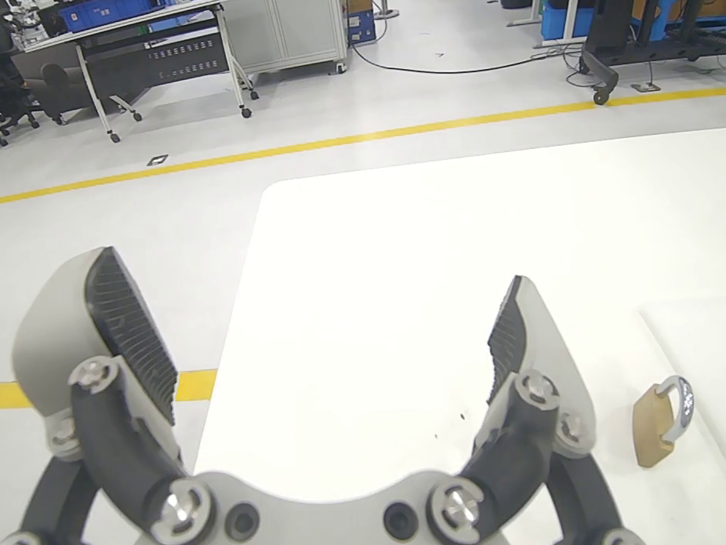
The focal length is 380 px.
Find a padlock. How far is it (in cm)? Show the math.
Location: (661, 426)
Edges: (662, 383), (662, 459)
Apparent size = 459 − 383 = 76 px
Actual size ≈ 4.7 cm
Distance = focal length × actual size / apparent size = 380 × 4.7 / 76 = 23.5 cm
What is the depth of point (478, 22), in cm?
341.9
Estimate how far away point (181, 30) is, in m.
2.48
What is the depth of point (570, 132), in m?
1.82
